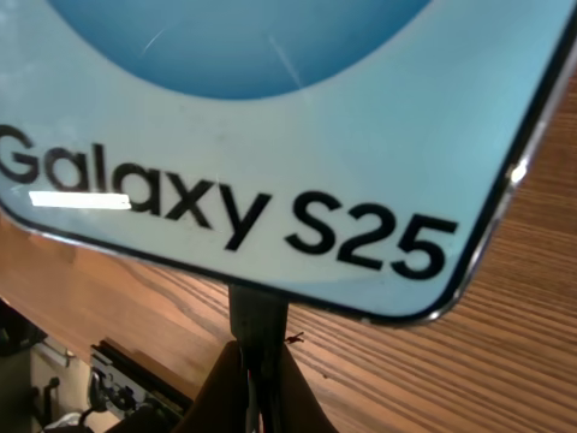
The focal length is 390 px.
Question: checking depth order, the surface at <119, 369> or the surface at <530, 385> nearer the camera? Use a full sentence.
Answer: Of the surface at <119, 369> and the surface at <530, 385>, the one in front from the camera's view is the surface at <530, 385>.

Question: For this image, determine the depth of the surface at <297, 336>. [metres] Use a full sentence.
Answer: From where the picture was taken, the surface at <297, 336> is about 0.337 metres away.

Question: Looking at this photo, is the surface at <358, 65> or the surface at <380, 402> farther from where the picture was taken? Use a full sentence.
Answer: Between the surface at <380, 402> and the surface at <358, 65>, the one that lies farther from the camera is the surface at <380, 402>.

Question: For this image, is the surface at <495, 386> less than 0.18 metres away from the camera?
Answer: No.

